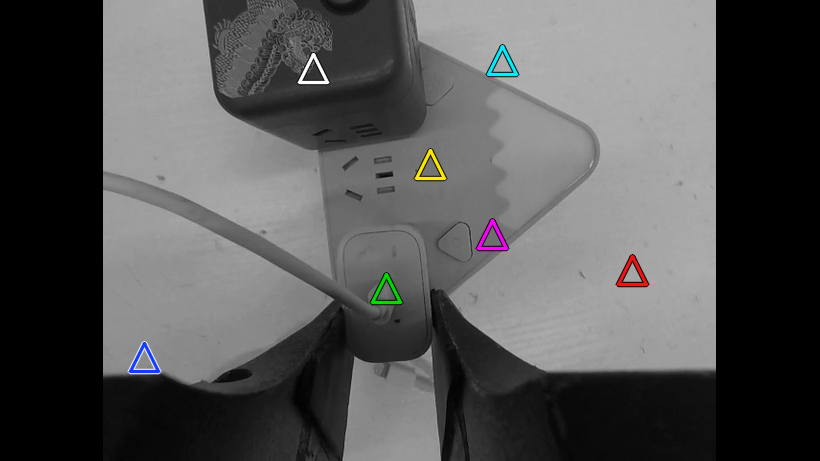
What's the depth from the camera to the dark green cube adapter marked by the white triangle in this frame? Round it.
About 9 centimetres.
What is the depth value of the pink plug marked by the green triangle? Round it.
About 11 centimetres.
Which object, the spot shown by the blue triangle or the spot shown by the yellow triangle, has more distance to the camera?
The spot shown by the blue triangle.
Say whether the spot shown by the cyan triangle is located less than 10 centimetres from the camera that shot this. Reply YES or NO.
NO.
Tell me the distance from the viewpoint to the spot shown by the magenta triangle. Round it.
About 15 centimetres.
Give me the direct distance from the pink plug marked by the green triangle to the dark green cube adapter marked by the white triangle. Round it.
About 6 centimetres.
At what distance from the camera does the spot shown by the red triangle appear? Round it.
About 20 centimetres.
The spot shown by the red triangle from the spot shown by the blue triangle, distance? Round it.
About 26 centimetres.
